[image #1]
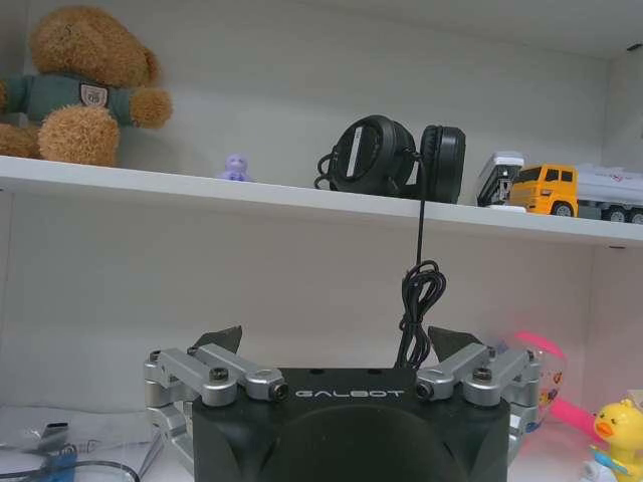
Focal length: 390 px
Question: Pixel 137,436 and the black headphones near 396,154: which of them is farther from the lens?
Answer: Pixel 137,436 is further.

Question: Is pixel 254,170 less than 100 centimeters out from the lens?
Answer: yes

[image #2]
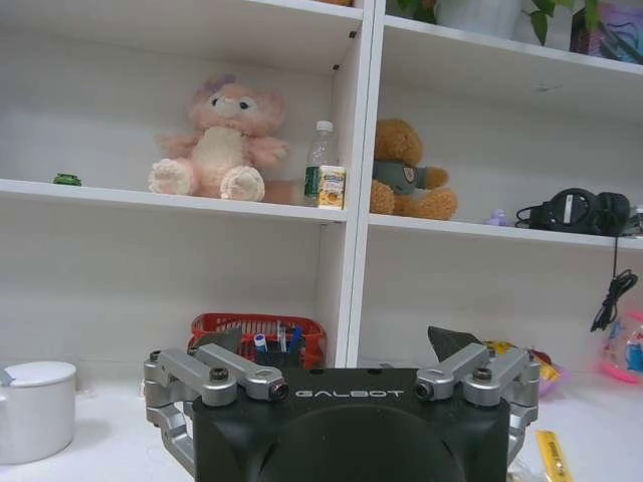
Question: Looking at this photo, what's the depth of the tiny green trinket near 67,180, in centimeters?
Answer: 63.9 centimeters or so.

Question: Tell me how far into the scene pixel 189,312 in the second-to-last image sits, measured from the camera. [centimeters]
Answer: It's roughly 59.3 centimeters from the lens.

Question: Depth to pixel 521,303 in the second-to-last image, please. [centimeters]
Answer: The depth is 68.8 centimeters.

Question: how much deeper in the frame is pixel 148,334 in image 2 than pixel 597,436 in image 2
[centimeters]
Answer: Roughly 18.4 centimeters.

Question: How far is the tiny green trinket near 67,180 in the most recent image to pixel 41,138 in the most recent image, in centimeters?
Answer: Around 24.7 centimeters, point to point.

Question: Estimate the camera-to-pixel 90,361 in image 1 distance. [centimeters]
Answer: 57.0 centimeters from the camera.

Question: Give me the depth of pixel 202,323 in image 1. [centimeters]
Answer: The camera is 59.7 centimeters from pixel 202,323 in image 1.

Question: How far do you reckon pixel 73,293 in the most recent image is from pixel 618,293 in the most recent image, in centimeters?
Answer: Looks like 107.6 centimeters.

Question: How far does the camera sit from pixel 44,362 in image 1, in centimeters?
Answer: Its depth is about 55.8 centimeters.

